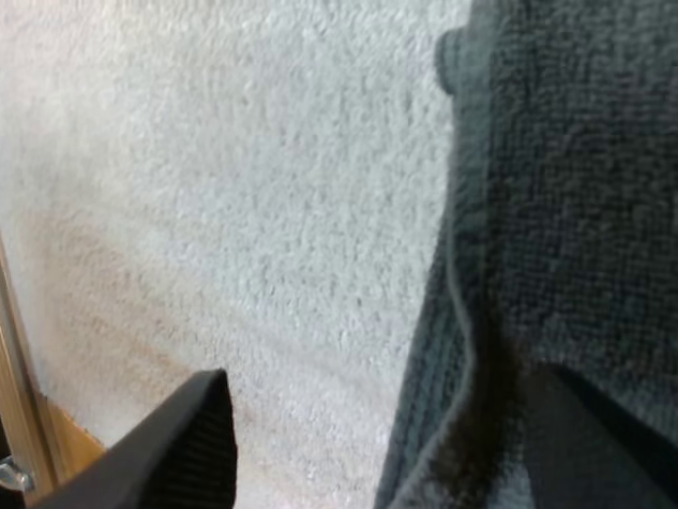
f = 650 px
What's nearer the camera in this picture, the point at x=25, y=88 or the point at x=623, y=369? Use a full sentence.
Comparing how far the point at x=25, y=88 and the point at x=623, y=369 are from the camera, the nearer is the point at x=623, y=369.
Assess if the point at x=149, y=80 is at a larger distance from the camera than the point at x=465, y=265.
Yes.
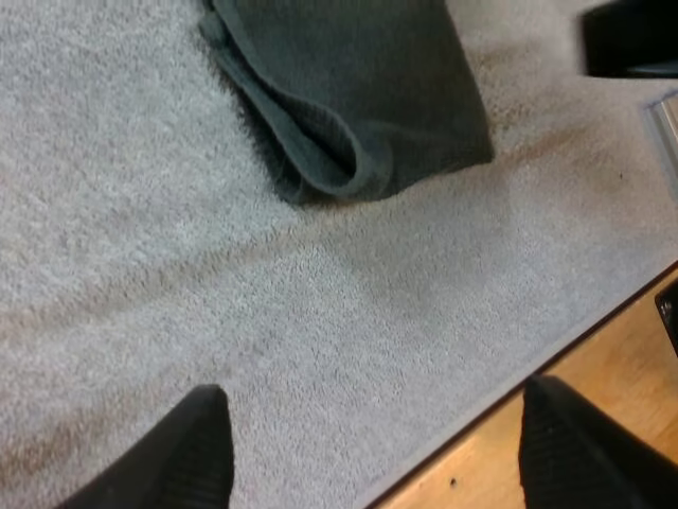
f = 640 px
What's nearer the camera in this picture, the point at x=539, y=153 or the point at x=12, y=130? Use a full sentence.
Comparing how far the point at x=539, y=153 and the point at x=12, y=130 are from the camera, the nearer is the point at x=12, y=130.
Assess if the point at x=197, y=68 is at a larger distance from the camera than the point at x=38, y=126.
Yes.
